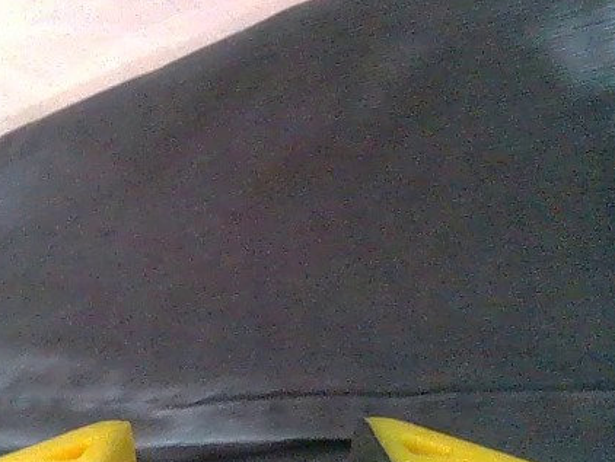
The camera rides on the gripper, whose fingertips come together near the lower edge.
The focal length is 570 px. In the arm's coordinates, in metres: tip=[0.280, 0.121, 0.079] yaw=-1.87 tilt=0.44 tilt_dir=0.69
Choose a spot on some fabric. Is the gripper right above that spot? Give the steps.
Fabric: pixel (357, 248)
Going straight down, the gripper lands at: (335, 309)
Gap right in the image ≈ 0.005 m
Gap up in the image ≈ 0.017 m
Image right, in the arm's axes = (cos(yaw), sin(yaw)) = (cos(-1.87), sin(-1.87)) = (-0.295, -0.956)
Image up, in the arm's axes = (-sin(yaw), cos(yaw)) = (0.956, -0.295)
Move = gap right × image right + gap up × image up = 0.005 × (-0.295, -0.956) + 0.017 × (0.956, -0.295) = (0.015, -0.010) m
New position = tip + move = (0.280, 0.121) + (0.015, -0.010) = (0.295, 0.111) m
Length of the move = √(0.015² + (-0.010)²) = 0.018 m
Lined up (within 0.02 m)? 0.018 < 0.02, so yes
